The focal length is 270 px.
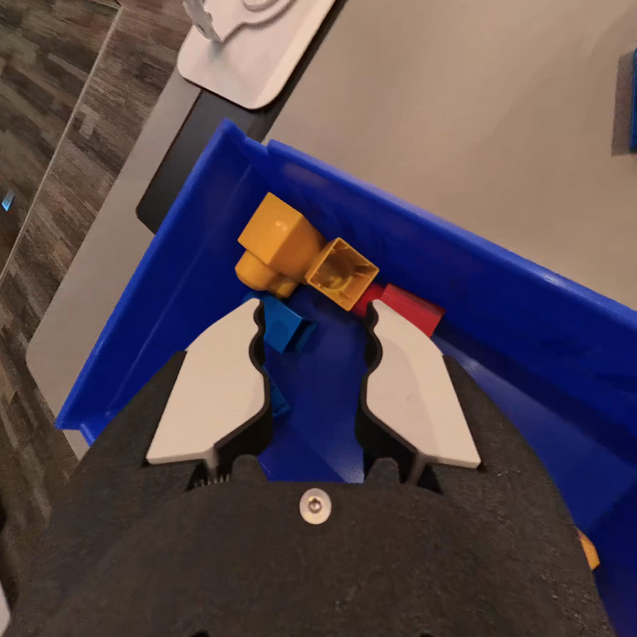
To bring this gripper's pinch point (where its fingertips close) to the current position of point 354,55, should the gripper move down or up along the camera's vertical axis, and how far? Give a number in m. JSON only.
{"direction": "up", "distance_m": 0.220}

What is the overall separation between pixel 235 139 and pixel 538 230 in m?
0.192

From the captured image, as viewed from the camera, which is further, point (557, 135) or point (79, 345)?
point (79, 345)

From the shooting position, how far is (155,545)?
4.4 cm

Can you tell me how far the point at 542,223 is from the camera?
0.170 m

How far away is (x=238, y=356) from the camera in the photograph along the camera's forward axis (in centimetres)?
9.0

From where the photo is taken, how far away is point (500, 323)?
131mm

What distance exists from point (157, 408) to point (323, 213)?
0.426 ft

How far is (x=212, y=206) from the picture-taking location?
0.528 feet

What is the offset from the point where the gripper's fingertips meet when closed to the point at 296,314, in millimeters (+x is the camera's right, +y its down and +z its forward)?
(-15, 5, 48)

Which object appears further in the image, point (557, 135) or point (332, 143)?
point (332, 143)

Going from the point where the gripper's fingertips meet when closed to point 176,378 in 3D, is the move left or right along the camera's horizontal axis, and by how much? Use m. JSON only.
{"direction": "left", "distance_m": 0.042}

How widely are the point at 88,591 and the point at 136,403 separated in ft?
0.133

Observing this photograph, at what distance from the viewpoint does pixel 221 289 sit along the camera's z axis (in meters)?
0.203

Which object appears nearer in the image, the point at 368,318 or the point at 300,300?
the point at 368,318

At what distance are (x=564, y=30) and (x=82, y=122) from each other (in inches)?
102.39

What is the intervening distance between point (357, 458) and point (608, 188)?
0.769 feet

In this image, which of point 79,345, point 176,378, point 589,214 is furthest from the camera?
point 79,345

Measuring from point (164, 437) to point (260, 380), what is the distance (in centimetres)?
2.7

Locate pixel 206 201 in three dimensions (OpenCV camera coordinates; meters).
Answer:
(-0.066, -0.069, 0.157)

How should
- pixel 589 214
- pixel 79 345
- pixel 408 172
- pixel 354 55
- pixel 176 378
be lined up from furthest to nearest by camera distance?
pixel 79 345 > pixel 354 55 > pixel 408 172 > pixel 589 214 > pixel 176 378

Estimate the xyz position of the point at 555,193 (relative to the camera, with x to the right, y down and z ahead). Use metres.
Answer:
(0.150, -0.079, 0.169)

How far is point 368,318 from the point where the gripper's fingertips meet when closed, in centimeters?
2.9

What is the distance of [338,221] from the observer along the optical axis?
0.153 metres

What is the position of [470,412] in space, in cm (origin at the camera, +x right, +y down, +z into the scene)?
(4.1, 2.6, 7.3)

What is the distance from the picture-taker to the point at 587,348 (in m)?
0.100

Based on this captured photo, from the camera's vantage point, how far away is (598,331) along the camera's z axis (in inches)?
3.42
